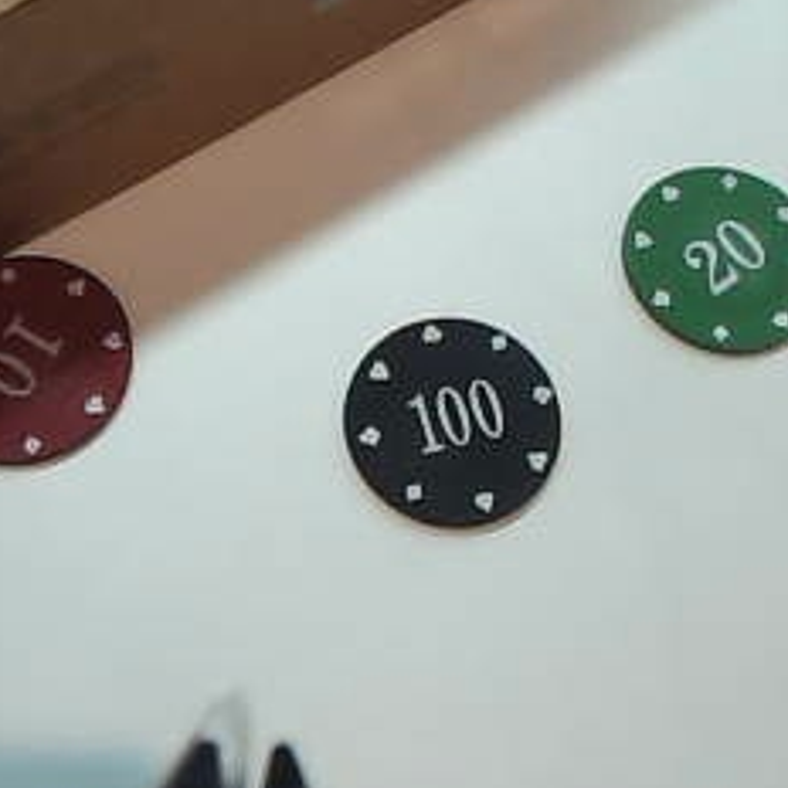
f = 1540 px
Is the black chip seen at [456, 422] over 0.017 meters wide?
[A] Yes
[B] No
A
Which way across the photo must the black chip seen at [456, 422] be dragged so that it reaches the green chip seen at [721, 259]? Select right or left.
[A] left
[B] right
B
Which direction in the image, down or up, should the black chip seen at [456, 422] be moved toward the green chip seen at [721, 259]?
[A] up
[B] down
A
